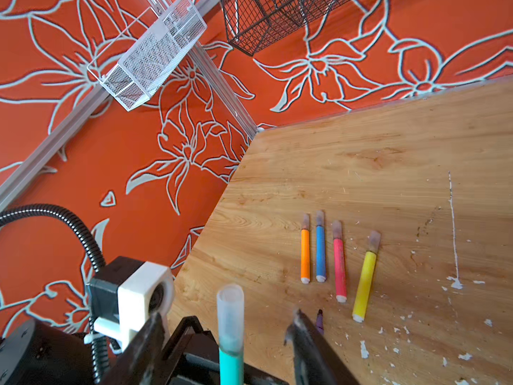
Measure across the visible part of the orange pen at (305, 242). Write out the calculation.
True span ≈ 13.9 cm
Opposite edges: (305, 213), (305, 283)
Span in the image = 283 − 213 = 70 px
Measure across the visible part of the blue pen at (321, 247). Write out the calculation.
True span ≈ 13.6 cm
Opposite edges: (321, 210), (321, 282)
Span in the image = 282 − 210 = 72 px
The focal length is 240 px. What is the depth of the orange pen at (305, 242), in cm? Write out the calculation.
Distance from the camera = focal length × true span / span in the image = 240 × 13.9 / 70 = 47.7 cm
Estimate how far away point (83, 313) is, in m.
0.570
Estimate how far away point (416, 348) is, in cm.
28.9
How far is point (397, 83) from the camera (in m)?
0.537
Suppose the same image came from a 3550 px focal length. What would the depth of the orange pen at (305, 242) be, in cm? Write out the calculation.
Distance from the camera = focal length × true span / span in the image = 3550 × 13.9 / 70 = 704.9 cm
